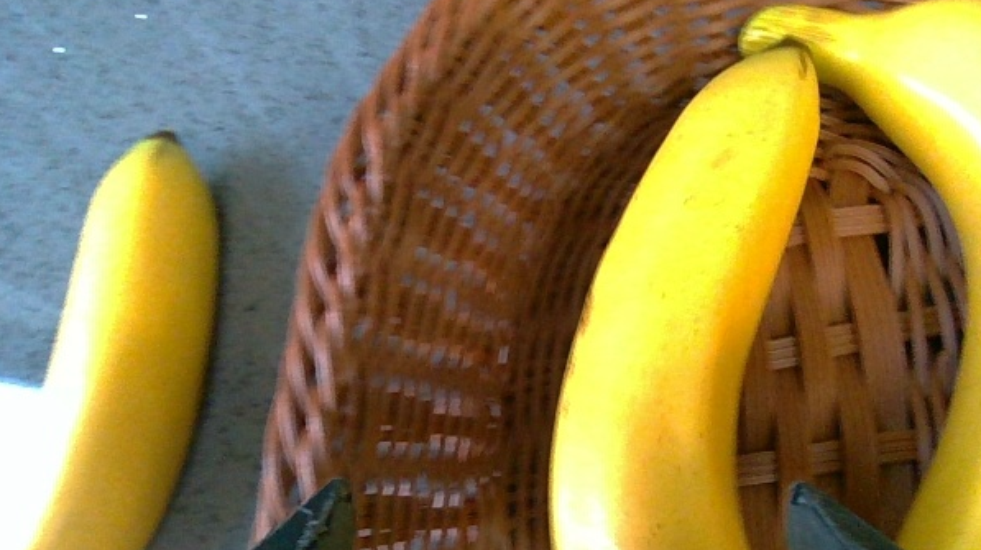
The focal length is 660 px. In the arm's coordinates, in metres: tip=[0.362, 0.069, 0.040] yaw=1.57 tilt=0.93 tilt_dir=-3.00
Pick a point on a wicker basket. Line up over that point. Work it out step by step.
Wicker basket: at (495, 150)
Spot straight below the gripper: (583, 527)
Offset right in the image ≈ -0.021 m
Offset up in the image ≈ 0.099 m
Image right, in the arm's axes = (cos(yaw), sin(yaw)) = (cos(1.57), sin(1.57)) = (0.001, 1.000)
Image up, in the arm's axes = (-sin(yaw), cos(yaw)) = (-1.000, 0.001)
Move = offset right * image right + offset up * image up = -0.021 * (0.001, 1.000) + 0.099 * (-1.000, 0.001) = (-0.099, -0.021) m
Goal = tip + move = (0.362, 0.069) + (-0.099, -0.021) = (0.263, 0.048) m
Distance to move = sqrt((-0.099)^2 + (-0.021)^2) = 0.101 m
Lined up to begin with (within 0.02 m)? 0.101 >= 0.02, so no
